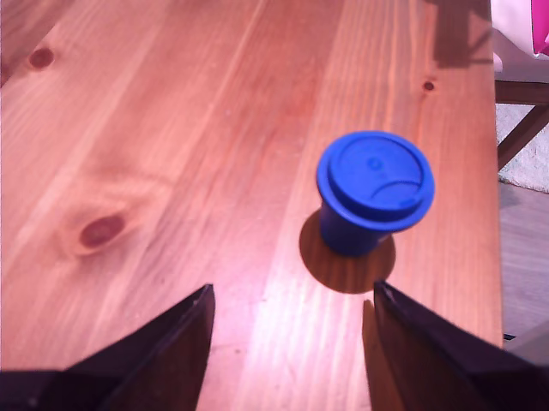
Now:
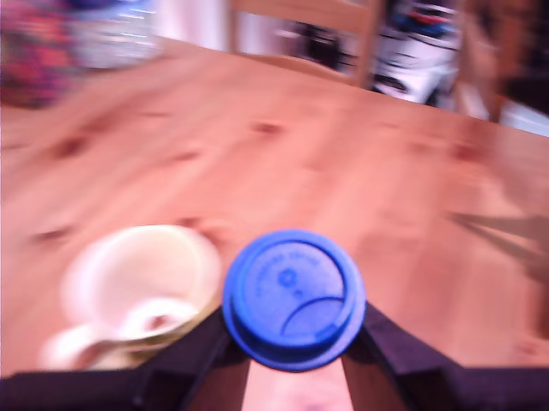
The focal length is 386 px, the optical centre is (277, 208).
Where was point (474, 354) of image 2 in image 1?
[371, 101]
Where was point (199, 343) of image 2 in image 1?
on the gripper
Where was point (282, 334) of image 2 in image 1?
moved
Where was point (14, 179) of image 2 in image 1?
out of view
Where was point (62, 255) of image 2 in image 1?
out of view
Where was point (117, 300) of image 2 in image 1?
out of view
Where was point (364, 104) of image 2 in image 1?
out of view
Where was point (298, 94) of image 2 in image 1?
out of view
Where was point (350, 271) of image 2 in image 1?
moved
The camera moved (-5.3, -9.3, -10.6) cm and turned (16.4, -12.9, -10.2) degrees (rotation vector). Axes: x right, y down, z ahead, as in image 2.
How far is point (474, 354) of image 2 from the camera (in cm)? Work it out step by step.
Same point in image 1: (371, 101)
Lens distortion: small
With the camera's turn undone = (371, 101) rotated by (-16.4, 12.9, 10.2) degrees = (474, 237)
Parallax in y = 237 - 354 = -117 px
Pixels from centre = 237 - 208 = 29 px
Depth = (focal length * move down - pixels from centre * move ahead) / parallax = (386 * (-9.3) - 29 * (-10.6)) / (-117) = (-3589.8 - (-307.4)) / (-117) = -3282.4 / (-117) = 28.1 cm
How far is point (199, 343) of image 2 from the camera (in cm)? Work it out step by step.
Same point in image 1: it moves with the camera, so can't triangulate
Depth by eye: about 8.7 cm
